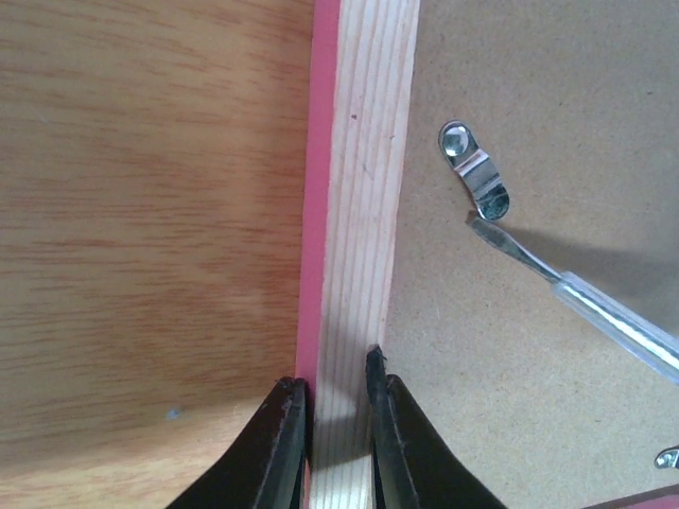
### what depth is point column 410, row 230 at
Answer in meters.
Estimated at 0.098m.

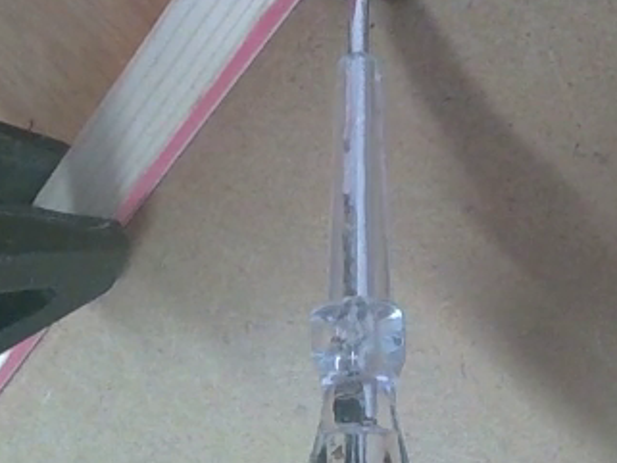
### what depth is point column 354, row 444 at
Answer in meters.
Estimated at 0.088m.

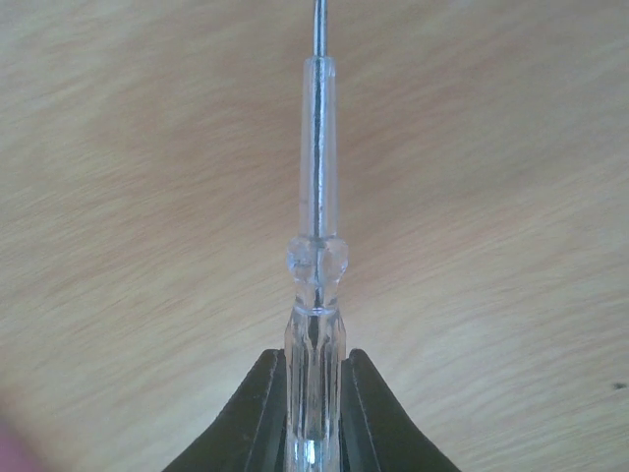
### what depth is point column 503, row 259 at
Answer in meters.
Estimated at 0.132m.

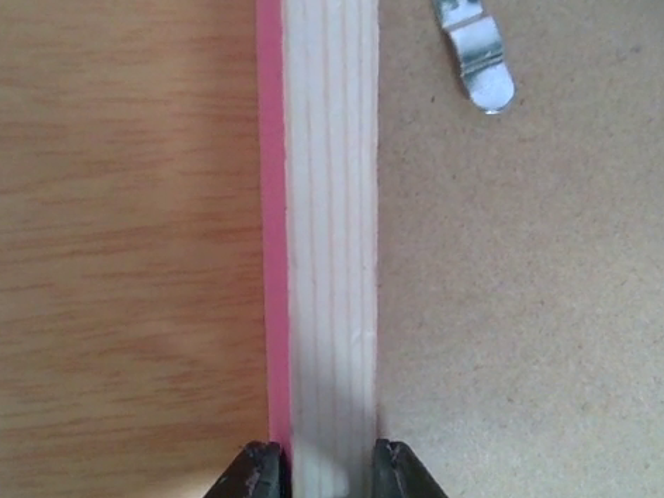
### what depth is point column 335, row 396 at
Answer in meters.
Estimated at 0.085m.

